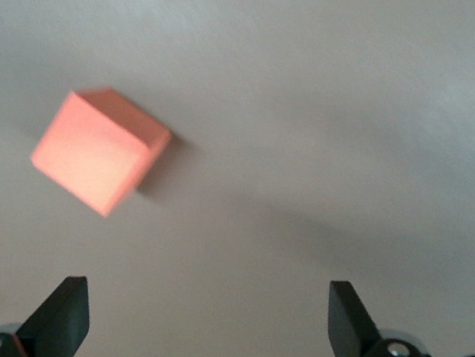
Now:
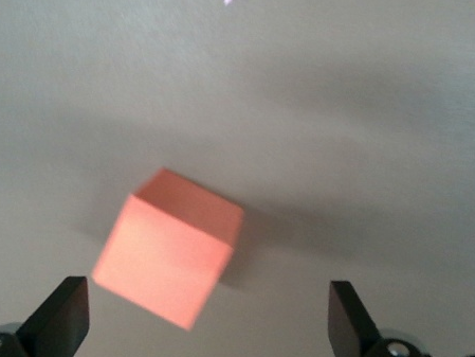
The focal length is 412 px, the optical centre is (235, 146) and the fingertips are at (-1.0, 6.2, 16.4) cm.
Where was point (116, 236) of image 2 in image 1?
[55, 124]
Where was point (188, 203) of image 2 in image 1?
[122, 113]
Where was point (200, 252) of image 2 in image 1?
[122, 148]
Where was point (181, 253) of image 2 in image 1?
[107, 147]
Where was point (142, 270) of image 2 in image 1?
[72, 156]
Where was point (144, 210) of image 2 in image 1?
[81, 105]
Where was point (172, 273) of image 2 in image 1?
[97, 163]
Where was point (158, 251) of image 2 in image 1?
[87, 142]
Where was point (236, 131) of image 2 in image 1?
[175, 66]
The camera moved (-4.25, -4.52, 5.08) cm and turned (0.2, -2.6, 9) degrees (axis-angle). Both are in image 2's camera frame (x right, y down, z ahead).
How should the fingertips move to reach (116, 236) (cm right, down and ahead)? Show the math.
In image 1: (55, 124)
Lens distortion: small
With the camera's turn undone = (55, 124) rotated by (-0.2, 2.6, -9) degrees = (76, 152)
Parallax in y = 152 - 236 = -84 px
Pixels from centre = 152 - 146 = 6 px
Depth = (focal length * move down - pixels from centre * move ahead) / parallax = (412 * (-4.52) - 6 * 5.08) / (-84) = (-1862.24 - 30.48) / (-84) = -1892.72 / (-84) = 22.5 cm
Right of the camera = (x - centre x) * depth / focal length = (116 - 235) * 22.5 / 412 = -6.5 cm
Down from the camera = (y - centre y) * depth / focal length = (236 - 146) * 22.5 / 412 = 4.9 cm
From the fingertips = (right, down, depth) - fingertips = (-6.5, 4.9, 22.5) - (-1.0, 6.2, 16.4) = (-5.5, -1.3, 6.1) cm
Between the fingers? no
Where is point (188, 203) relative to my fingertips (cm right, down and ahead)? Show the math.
In image 1: (122, 113)
Lens distortion: small
With the camera's turn undone = (122, 113) rotated by (-0.2, 2.6, -9) degrees = (138, 131)
Parallax in y = 131 - 203 = -72 px
Pixels from centre = 131 - 146 = -15 px
Depth = (focal length * move down - pixels from centre * move ahead) / parallax = (412 * (-4.52) - (-15) * 5.08) / (-72) = (-1862.24 - (-76.2)) / (-72) = -1786.04 / (-72) = 24.8 cm
Right of the camera = (x - centre x) * depth / focal length = (188 - 235) * 24.8 / 412 = -2.8 cm
Down from the camera = (y - centre y) * depth / focal length = (203 - 146) * 24.8 / 412 = 3.4 cm
From the fingertips = (right, down, depth) - fingertips = (-2.8, 3.4, 24.8) - (-1.0, 6.2, 16.4) = (-1.8, -2.8, 8.4) cm
Between the fingers? no
